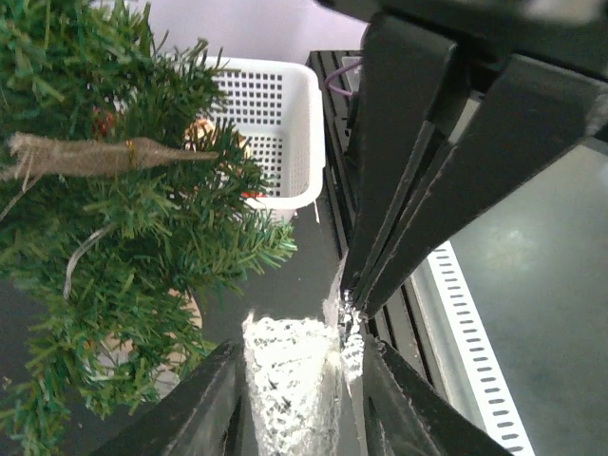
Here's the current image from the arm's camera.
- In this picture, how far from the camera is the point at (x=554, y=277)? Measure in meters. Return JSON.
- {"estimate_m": 0.483}
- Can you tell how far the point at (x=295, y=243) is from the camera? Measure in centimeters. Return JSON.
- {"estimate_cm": 48.8}
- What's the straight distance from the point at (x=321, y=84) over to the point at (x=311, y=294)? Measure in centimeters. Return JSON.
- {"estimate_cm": 41.9}
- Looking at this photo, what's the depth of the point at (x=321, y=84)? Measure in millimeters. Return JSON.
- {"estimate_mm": 684}
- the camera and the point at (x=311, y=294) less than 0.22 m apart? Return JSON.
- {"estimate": false}
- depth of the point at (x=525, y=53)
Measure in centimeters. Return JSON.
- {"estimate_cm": 6.5}
